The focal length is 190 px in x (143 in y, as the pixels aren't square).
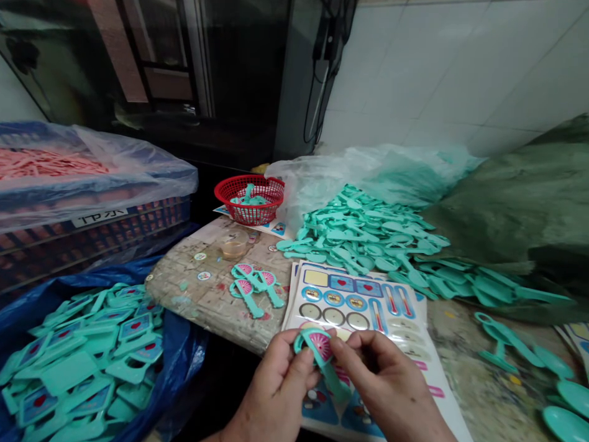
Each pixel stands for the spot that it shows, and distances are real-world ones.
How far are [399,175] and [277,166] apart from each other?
1.250 ft

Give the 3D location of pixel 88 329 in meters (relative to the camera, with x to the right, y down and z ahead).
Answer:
(-0.353, 0.247, 0.281)

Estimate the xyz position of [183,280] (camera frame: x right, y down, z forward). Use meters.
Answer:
(-0.217, 0.154, 0.351)

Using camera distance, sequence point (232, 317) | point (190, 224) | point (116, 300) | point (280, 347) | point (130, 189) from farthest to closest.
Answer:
point (190, 224) → point (130, 189) → point (116, 300) → point (232, 317) → point (280, 347)

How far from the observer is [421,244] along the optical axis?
1.645 ft

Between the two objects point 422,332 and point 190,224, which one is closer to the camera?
point 422,332

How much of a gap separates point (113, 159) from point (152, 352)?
0.744 m

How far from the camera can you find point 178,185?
21.80 inches

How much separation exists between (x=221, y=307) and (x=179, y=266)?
14.9cm

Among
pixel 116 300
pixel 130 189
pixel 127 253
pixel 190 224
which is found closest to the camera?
pixel 116 300

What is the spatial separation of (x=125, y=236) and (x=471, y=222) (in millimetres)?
957

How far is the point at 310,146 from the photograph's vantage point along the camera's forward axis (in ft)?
3.573

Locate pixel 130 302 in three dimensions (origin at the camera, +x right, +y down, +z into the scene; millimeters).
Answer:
(-347, 230, 363)

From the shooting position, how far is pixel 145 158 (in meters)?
0.608

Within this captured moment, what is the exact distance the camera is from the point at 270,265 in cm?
42.6

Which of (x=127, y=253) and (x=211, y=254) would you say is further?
(x=127, y=253)

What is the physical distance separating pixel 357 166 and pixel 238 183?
307mm

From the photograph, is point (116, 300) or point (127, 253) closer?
point (116, 300)

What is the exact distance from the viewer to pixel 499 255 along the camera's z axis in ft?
1.340

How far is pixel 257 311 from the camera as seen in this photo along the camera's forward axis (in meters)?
0.319

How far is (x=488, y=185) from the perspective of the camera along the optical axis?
59.0 centimetres

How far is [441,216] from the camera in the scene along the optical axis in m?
0.568

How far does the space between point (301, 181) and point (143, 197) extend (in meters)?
0.400
